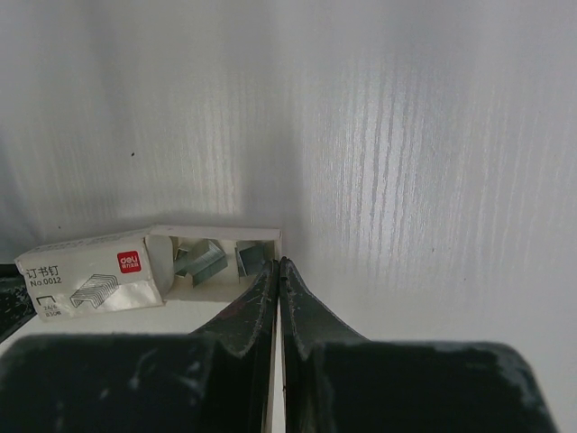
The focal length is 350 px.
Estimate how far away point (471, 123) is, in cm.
13.5
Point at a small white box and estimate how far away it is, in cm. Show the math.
Position in the image: (123, 271)
Endpoints: (26, 281), (279, 253)
Span in the image = √((279 − 26)² + (281 − 253)²) = 255 px
Actual span ≈ 10.3 cm
Depth = focal length × actual span / span in the image = 350 × 10.3 / 255 = 14.1 cm
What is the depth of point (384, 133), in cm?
13.7
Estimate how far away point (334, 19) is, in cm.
12.4
